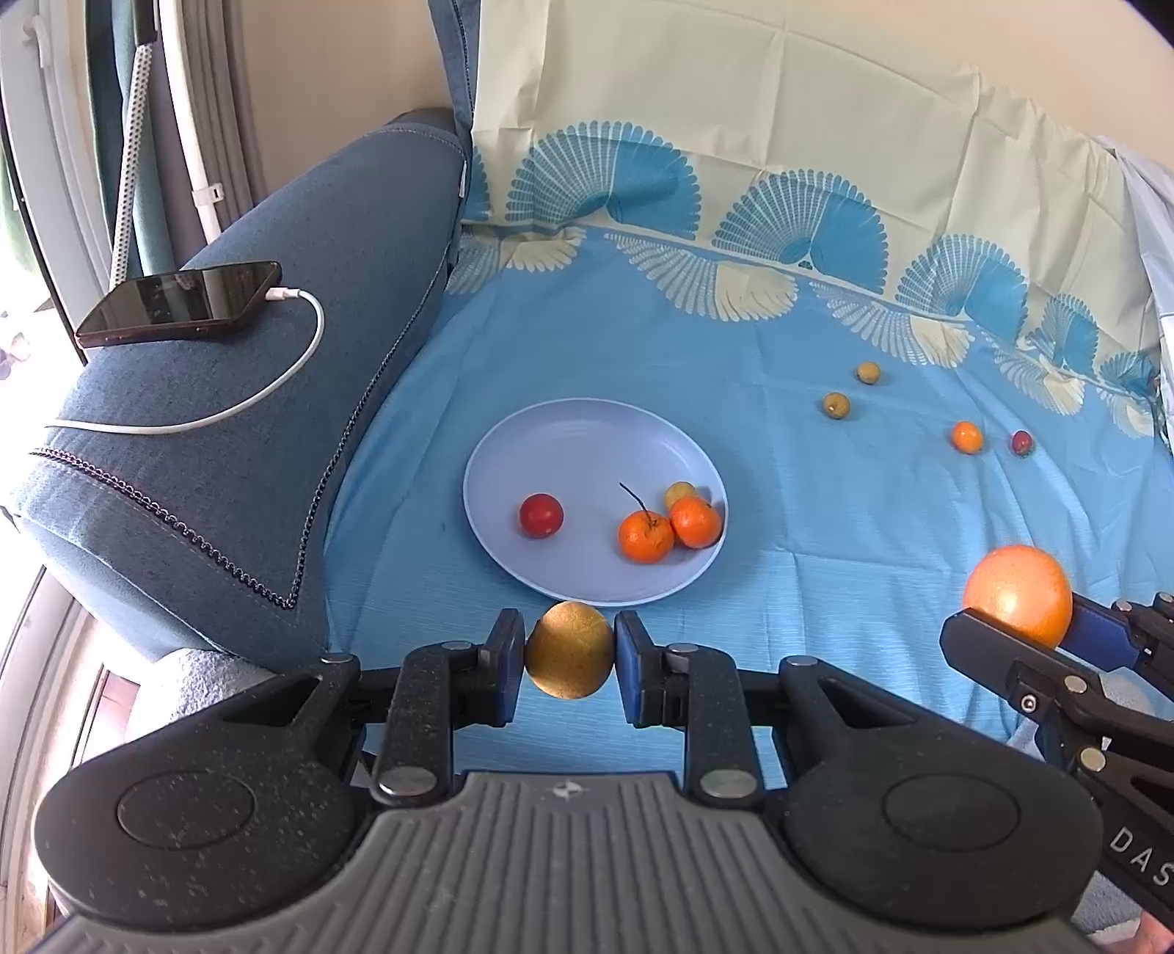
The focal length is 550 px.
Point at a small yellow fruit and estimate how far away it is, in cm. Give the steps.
Pixel: (572, 641)
Edges: (552, 695), (589, 607)
Size in the image = √((589 - 552)² + (695 - 607)²) = 95 px
True size ≈ 2.4 cm
Depth = focal length × true size / size in the image = 550 × 2.4 / 95 = 13.9 cm
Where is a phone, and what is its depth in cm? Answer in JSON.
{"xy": [202, 303], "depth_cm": 28.1}
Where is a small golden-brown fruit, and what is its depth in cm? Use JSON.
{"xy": [837, 405], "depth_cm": 50.7}
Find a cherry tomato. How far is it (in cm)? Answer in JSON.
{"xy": [540, 514], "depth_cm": 38.0}
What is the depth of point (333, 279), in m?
0.375
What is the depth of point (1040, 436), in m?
0.541
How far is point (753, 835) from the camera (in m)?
0.051
